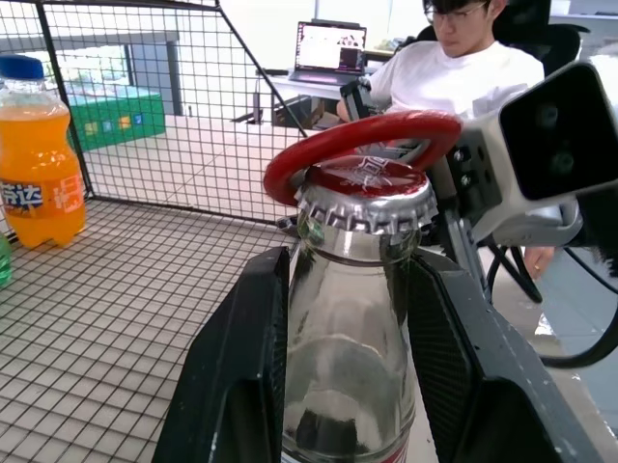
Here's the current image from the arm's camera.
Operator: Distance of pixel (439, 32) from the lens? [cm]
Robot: 98.8 cm.
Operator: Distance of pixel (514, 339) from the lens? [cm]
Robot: 6.3 cm.
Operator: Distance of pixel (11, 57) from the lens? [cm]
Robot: 28.4 cm.
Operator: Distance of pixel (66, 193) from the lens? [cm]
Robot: 33.2 cm.
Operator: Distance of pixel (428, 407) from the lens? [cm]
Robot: 7.8 cm.
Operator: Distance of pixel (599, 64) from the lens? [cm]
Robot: 12.3 cm.
